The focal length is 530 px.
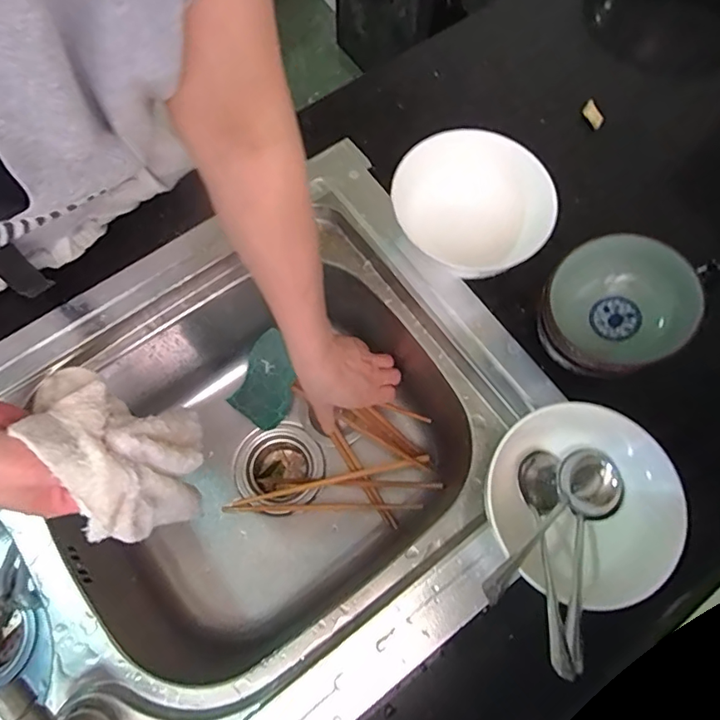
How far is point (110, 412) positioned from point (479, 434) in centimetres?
32.3

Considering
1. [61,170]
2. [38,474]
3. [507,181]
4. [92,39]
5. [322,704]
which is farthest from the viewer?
[507,181]

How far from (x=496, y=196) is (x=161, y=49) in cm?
35.2

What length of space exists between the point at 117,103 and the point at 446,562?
40.4 centimetres

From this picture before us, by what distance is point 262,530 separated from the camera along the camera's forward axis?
0.624 m

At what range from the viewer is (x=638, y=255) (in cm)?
43.4

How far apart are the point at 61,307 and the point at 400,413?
1.230 feet

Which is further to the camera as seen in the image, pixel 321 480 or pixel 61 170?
pixel 321 480

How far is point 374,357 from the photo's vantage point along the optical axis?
0.591 metres

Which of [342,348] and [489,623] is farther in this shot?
[342,348]

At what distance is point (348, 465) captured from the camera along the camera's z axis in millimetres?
631

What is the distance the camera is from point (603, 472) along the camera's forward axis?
44.0 centimetres

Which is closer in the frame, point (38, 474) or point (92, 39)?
point (92, 39)

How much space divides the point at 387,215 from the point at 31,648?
0.593 metres

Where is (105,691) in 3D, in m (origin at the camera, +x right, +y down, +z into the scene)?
(-0.203, 0.264, 0.419)

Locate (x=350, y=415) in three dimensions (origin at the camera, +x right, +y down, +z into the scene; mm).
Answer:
(-12, 68, 646)

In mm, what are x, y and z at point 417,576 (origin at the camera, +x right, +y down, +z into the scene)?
(49, 185, 450)

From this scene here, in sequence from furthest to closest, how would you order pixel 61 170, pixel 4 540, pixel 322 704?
pixel 4 540 → pixel 322 704 → pixel 61 170

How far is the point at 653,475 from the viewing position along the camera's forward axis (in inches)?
17.35

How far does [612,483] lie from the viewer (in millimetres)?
440

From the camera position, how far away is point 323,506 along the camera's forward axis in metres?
0.632

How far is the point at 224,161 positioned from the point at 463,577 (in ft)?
1.235

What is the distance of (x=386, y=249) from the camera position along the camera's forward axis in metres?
0.541
